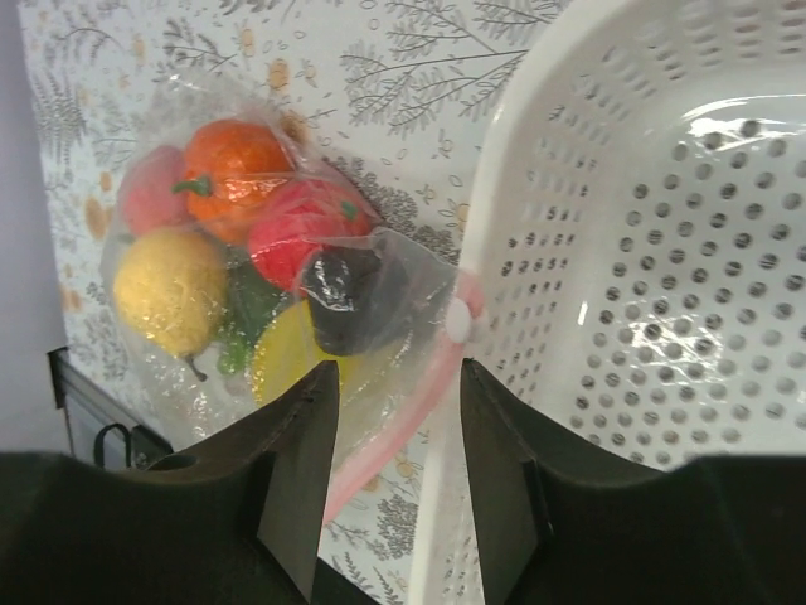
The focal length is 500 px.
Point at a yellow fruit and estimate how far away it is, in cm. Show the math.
Position in the image: (169, 289)
Opposite edges: (125, 253), (221, 318)
Size in the image = sqrt((221 - 125)^2 + (318 - 253)^2) = 116 px
Actual size ≈ 7.1 cm
Depth = focal length * actual size / size in the image = 500 * 7.1 / 116 = 30.6 cm
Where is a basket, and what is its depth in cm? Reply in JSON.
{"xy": [634, 251], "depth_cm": 22.1}
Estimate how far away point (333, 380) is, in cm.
13.4
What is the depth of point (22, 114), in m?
0.568
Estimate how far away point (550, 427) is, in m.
0.092
